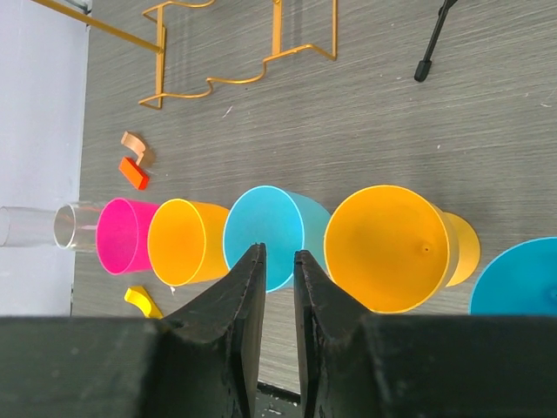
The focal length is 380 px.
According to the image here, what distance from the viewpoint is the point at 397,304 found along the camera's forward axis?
246mm

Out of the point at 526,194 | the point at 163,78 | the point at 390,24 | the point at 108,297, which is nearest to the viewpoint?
the point at 526,194

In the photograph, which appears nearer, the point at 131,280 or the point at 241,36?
the point at 241,36

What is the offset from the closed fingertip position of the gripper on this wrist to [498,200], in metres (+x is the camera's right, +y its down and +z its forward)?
(0.207, -0.025, 0.199)

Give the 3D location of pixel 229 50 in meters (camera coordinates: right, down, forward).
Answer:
(-0.074, -0.241, 0.571)

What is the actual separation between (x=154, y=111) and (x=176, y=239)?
35.7 centimetres

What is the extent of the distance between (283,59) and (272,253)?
0.293 metres

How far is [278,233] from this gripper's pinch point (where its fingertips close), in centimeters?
19.9

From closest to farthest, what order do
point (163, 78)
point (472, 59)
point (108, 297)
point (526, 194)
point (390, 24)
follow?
point (526, 194) < point (472, 59) < point (390, 24) < point (163, 78) < point (108, 297)

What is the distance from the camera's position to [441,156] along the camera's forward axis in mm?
381

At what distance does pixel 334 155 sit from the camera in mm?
453

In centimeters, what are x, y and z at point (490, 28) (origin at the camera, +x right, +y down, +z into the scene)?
(20.8, -17.7, 36.2)

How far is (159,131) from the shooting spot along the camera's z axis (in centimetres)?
65.7

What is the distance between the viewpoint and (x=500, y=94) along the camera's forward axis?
1.157 ft

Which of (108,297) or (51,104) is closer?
(108,297)

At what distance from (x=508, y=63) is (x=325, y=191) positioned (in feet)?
0.741

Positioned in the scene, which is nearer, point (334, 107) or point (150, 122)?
point (334, 107)

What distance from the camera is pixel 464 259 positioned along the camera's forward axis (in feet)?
1.138

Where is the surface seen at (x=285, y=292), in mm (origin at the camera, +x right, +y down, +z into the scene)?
(10, 106, 482)

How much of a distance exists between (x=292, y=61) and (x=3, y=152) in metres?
0.638

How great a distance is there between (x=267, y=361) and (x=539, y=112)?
412 millimetres

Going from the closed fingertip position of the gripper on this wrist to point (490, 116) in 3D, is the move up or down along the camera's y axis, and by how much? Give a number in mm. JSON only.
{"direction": "up", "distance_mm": 107}

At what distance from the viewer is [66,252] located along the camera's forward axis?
0.862 meters

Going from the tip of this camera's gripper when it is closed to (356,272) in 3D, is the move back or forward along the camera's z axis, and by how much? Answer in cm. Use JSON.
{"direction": "forward", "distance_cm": 12.4}

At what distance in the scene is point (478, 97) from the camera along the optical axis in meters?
0.365

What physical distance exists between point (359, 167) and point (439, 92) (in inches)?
4.52

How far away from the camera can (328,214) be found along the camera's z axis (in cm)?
32.1
